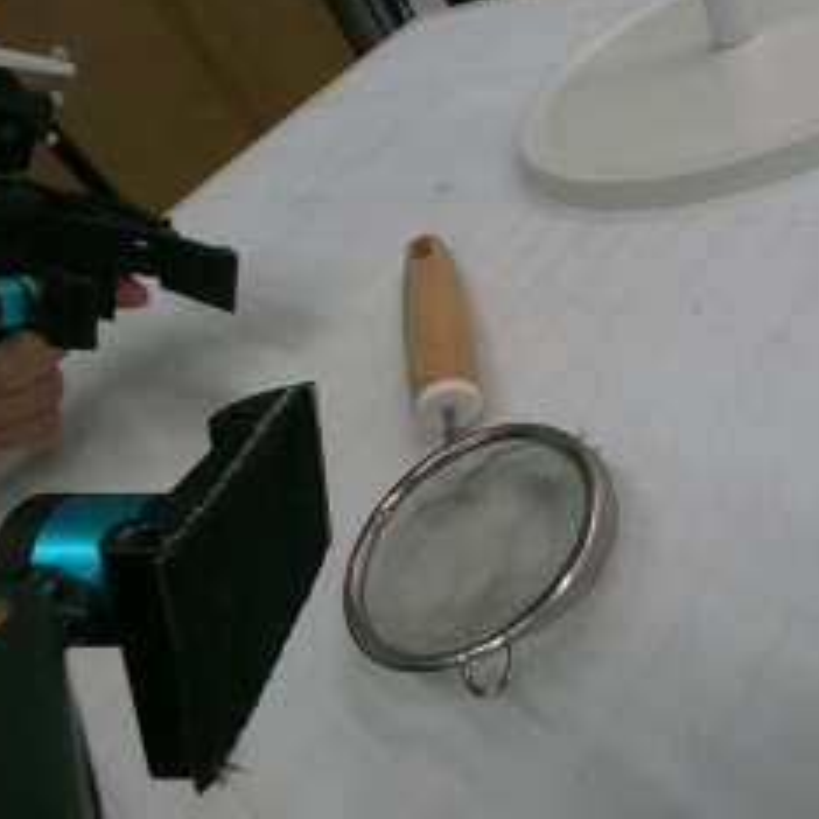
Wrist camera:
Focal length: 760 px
Tell me the width of the strainer bowl @ 484,540 in the real world.
Answer:
Approx. 0.069 m.
